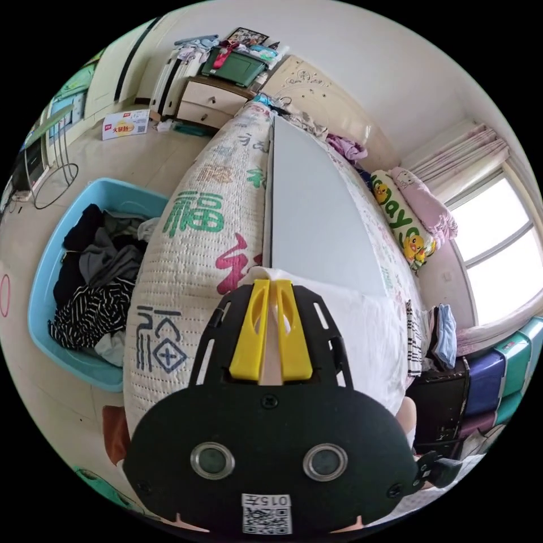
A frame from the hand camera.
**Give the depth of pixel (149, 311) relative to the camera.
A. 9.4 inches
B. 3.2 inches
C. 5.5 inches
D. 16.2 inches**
C

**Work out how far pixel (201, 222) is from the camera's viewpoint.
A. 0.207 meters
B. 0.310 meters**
A

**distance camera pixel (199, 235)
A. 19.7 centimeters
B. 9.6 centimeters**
A

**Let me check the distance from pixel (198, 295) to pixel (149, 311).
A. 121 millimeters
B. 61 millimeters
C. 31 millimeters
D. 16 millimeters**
B

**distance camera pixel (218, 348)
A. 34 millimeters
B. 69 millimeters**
B

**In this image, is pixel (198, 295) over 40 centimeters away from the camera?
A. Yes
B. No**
B

